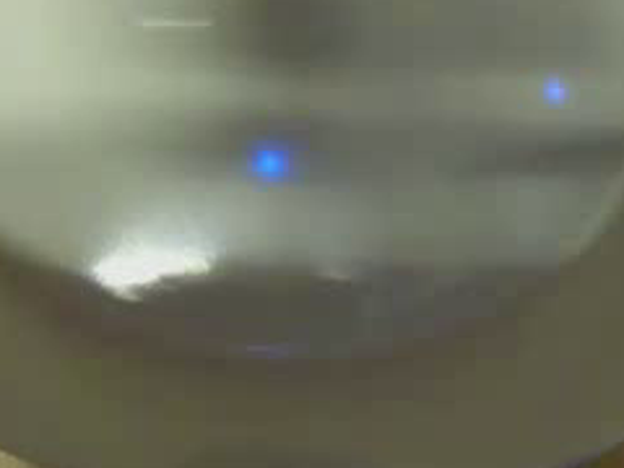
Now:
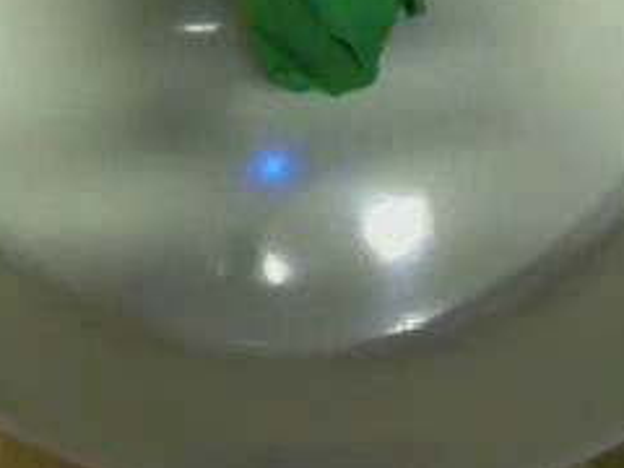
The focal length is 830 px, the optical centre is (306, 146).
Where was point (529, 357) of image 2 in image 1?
[158, 394]
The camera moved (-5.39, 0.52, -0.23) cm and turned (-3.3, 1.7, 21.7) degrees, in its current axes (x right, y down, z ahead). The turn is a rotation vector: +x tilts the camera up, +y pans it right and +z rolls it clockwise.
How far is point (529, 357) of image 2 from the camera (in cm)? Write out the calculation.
Match in image 1: (158, 394)
Lens distortion: too large to triangulate
Depth by eye ≈ 14.9 cm
